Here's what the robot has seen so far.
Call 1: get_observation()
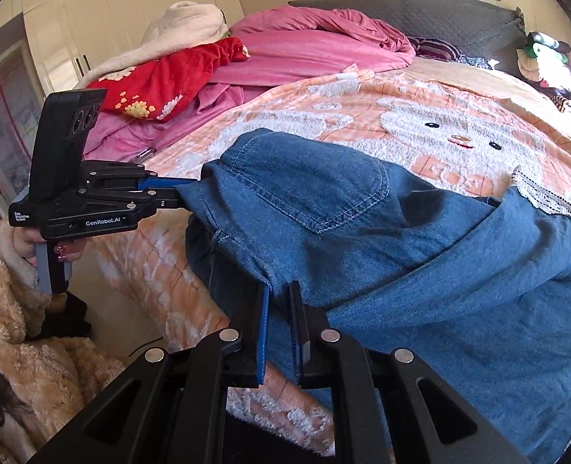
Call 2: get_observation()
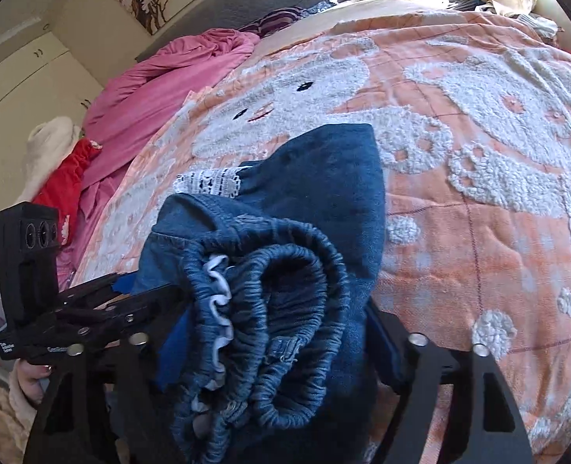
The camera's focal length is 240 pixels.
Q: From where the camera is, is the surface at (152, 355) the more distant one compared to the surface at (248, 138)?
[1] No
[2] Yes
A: [1] No
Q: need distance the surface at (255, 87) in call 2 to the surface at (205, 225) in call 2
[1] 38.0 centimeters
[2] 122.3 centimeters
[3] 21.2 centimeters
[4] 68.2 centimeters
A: [1] 38.0 centimeters
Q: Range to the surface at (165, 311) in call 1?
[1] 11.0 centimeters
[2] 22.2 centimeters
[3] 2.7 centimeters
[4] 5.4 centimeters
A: [2] 22.2 centimeters
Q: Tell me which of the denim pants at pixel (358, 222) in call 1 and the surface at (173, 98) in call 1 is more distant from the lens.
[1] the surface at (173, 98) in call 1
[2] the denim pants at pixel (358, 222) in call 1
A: [1] the surface at (173, 98) in call 1
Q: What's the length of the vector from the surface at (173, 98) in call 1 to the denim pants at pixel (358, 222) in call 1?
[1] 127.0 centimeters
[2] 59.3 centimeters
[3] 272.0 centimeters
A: [2] 59.3 centimeters
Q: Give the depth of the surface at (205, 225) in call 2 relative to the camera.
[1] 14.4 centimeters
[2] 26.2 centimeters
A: [1] 14.4 centimeters
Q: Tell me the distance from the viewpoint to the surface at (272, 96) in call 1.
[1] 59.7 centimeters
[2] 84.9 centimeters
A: [1] 59.7 centimeters
